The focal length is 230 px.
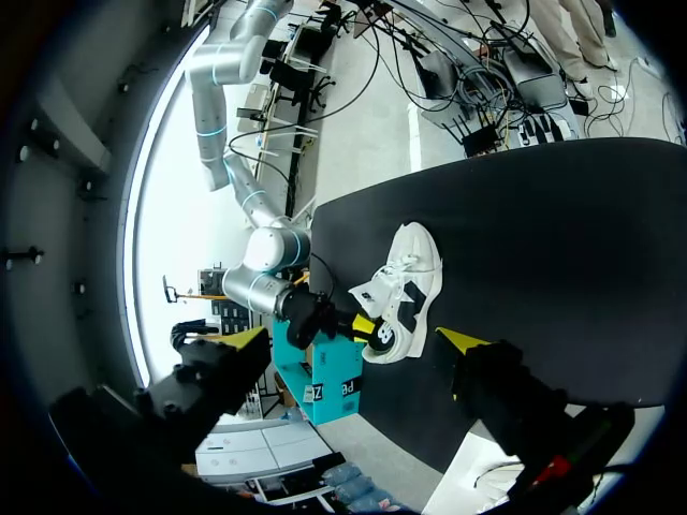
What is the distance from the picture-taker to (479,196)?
34.4 cm

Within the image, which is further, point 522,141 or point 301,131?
point 301,131

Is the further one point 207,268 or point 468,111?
point 207,268

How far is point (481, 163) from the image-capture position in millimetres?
337

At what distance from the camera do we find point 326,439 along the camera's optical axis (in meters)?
2.358

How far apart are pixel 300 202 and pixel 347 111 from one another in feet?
4.971

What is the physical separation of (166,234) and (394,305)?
3307 millimetres

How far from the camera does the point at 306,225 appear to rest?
299.1 centimetres

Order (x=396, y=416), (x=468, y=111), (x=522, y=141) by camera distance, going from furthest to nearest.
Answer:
(x=468, y=111), (x=522, y=141), (x=396, y=416)

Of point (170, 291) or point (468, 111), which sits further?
point (170, 291)

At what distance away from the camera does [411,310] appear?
390 millimetres

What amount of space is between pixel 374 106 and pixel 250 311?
2.777m

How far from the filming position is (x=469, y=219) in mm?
361

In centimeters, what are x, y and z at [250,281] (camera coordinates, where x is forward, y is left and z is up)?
(47.5, 23.0, -7.2)

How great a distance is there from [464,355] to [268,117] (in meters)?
3.325

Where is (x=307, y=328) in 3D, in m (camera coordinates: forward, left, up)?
(0.402, 0.083, -0.149)

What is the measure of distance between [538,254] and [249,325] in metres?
3.056

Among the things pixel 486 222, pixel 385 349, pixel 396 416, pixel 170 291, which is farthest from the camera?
pixel 170 291

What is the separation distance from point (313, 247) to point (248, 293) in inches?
17.79

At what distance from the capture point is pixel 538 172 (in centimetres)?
24.6

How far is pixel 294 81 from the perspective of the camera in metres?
2.459

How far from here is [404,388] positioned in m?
0.455

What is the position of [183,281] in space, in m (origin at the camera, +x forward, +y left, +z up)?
(2.485, 2.347, -0.443)
